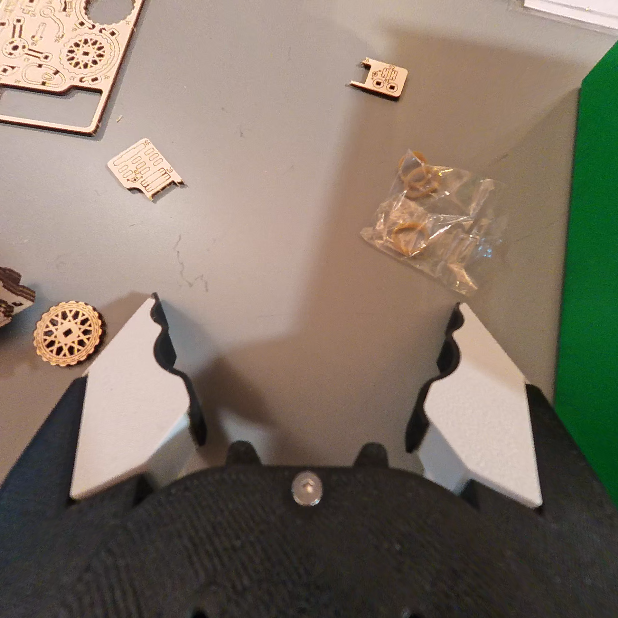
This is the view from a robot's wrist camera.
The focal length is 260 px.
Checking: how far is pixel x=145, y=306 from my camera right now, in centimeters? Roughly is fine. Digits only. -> 11
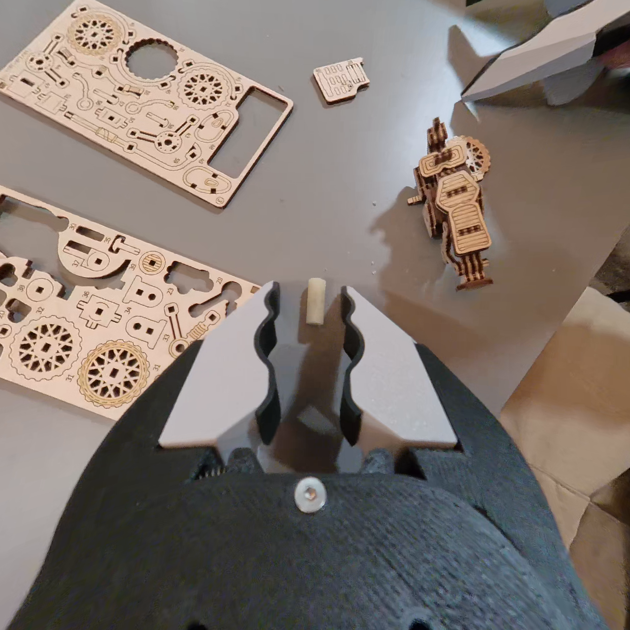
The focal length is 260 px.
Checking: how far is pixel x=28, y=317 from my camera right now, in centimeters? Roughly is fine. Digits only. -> 14
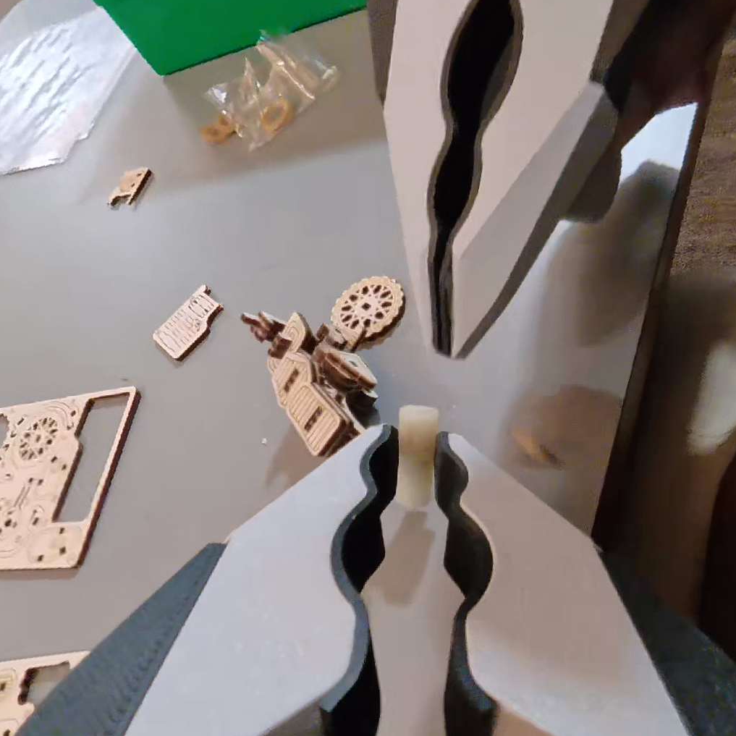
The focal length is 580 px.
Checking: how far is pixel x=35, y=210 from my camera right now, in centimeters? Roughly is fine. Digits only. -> 47
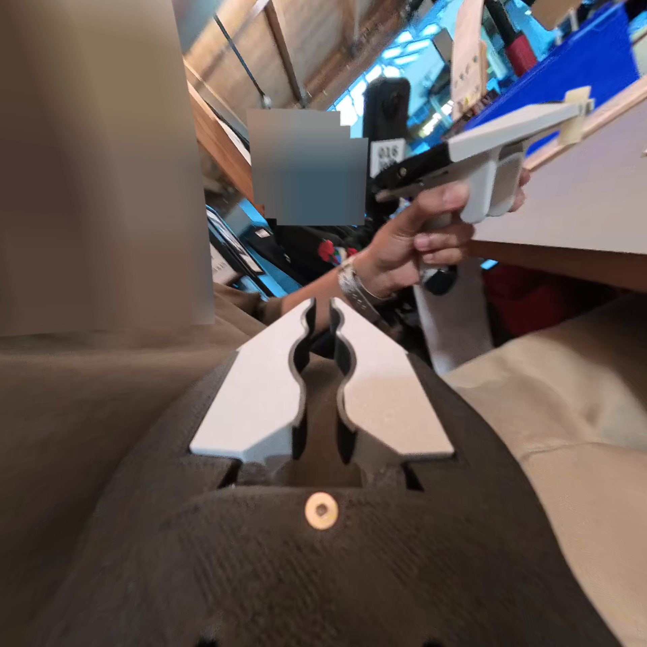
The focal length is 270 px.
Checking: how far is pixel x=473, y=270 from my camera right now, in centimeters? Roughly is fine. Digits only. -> 91
